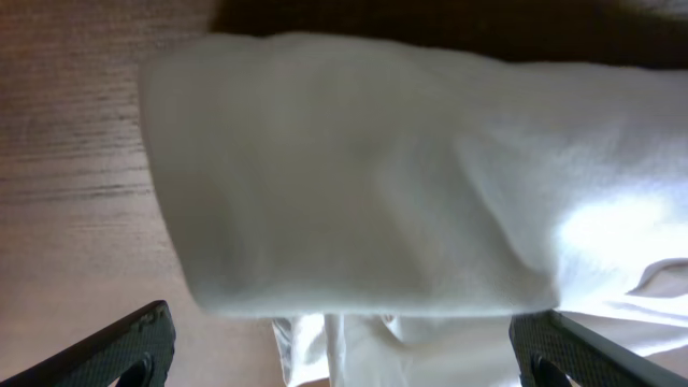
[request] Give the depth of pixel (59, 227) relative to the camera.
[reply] 14.5 cm
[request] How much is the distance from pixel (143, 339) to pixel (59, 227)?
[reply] 9.9 cm
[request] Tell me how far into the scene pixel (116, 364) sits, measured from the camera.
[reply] 7.2 cm
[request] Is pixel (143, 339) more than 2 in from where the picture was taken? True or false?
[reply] true
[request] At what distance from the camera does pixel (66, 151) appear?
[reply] 11.6 cm
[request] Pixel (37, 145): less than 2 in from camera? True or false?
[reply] false
